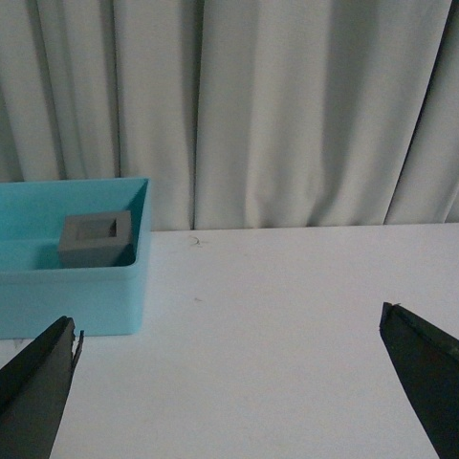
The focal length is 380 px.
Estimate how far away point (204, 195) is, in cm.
60.2
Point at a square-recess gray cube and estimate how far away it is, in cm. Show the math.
Position in the image: (96, 239)
Edges: (60, 242), (131, 237)
Span in the image = sqrt((131 - 60)^2 + (242 - 237)^2) = 71 px
Actual span: about 8.7 cm
Distance = focal length * actual span / span in the image = 380 * 8.7 / 71 = 46.6 cm
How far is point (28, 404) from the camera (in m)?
0.075
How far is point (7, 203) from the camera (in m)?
0.586
